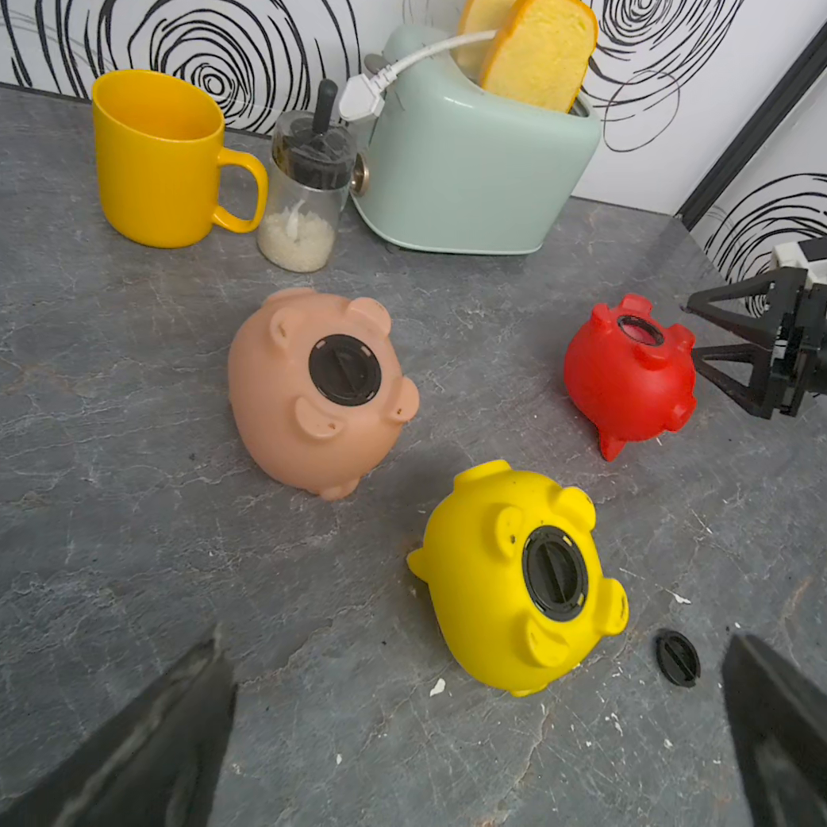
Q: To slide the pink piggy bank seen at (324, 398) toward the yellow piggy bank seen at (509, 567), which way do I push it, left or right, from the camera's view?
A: Right.
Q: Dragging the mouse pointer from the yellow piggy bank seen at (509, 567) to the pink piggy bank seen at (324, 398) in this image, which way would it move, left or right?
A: Left.
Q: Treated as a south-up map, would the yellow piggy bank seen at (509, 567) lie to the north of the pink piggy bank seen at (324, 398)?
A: Yes.
